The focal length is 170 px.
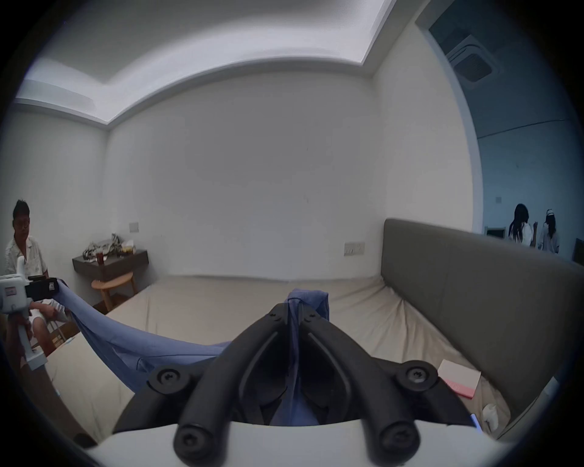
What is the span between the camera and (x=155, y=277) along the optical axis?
1445 mm

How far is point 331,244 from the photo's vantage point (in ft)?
4.527

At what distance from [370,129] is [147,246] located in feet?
7.944

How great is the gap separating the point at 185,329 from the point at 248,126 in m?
1.499

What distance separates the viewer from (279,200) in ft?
4.347

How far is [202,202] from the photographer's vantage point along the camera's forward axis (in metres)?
1.326

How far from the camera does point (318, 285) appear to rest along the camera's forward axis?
129.4 cm

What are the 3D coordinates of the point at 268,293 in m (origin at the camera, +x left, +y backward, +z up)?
(0.168, -1.180, -0.426)

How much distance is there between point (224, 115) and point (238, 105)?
15.0cm

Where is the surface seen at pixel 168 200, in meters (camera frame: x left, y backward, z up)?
(1.135, -1.319, 0.312)

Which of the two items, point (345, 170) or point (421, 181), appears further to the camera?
point (345, 170)

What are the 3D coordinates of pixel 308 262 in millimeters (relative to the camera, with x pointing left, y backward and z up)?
(-138, -1402, -231)

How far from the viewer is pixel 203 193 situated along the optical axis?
1.313 meters

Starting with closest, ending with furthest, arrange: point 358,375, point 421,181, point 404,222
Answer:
point 358,375 < point 421,181 < point 404,222

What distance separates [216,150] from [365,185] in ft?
4.174

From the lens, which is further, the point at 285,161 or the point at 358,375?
the point at 285,161

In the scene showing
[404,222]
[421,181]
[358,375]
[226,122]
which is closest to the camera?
[358,375]

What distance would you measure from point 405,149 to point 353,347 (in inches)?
53.85

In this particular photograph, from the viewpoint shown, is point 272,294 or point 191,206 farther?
point 191,206

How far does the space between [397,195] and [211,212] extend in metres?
1.498

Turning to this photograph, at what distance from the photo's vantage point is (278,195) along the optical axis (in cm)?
131.9

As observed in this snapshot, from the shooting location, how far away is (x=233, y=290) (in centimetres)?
120.8

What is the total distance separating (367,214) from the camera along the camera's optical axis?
1339 mm
